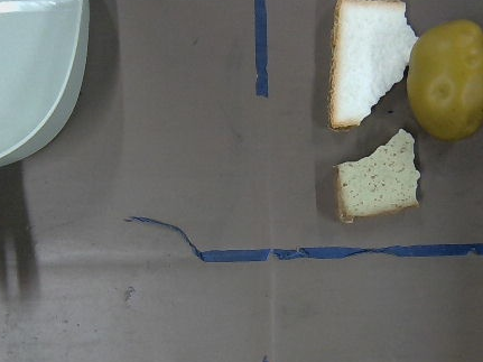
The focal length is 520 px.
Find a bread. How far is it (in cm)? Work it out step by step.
Pixel: (374, 38)
Endpoints: (366, 115), (378, 0)
Size in pixels = √((378 - 366)² + (115 - 0)²) = 116 px
Real size ≈ 9.4 cm
Depth = focal length · real size / size in pixels = 520 · 9.4 / 116 = 42.1 cm
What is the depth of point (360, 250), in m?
0.448
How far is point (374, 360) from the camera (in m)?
0.450
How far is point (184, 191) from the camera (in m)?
0.443
